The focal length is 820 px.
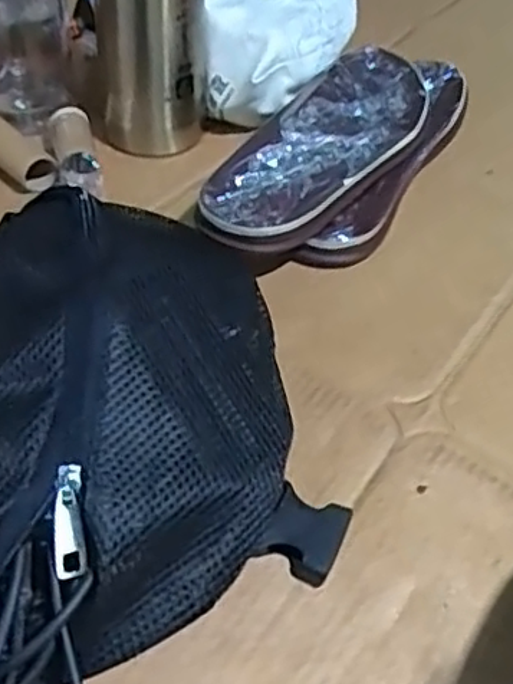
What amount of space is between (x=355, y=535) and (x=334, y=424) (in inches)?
2.65

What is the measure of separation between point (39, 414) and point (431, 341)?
245mm

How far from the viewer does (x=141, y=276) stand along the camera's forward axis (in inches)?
15.78

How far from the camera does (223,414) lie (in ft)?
1.26

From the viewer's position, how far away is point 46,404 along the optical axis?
36.3cm

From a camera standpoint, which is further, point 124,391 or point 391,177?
point 391,177

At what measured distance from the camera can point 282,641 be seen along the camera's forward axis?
0.37 metres

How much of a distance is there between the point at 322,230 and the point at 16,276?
7.77 inches

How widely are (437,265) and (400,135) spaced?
4.25 inches

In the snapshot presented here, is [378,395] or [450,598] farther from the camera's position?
[378,395]

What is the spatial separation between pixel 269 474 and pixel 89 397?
0.09 m

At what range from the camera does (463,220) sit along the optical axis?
0.59 meters

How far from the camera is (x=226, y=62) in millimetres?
607

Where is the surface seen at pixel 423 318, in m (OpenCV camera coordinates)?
(0.106, -0.016, 0.515)

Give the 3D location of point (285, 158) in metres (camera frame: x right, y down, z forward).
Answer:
(0.020, -0.126, 0.553)

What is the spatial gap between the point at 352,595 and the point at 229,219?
9.25 inches

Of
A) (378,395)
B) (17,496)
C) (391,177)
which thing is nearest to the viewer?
(17,496)

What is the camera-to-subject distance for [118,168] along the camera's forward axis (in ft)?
2.04

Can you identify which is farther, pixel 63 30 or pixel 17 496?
pixel 63 30

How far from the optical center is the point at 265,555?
39.4 cm

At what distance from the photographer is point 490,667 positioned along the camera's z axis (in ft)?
1.19

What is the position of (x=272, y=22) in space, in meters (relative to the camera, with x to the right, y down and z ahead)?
(0.013, -0.248, 0.617)

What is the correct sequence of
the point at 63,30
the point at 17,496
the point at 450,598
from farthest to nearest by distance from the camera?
the point at 63,30
the point at 450,598
the point at 17,496
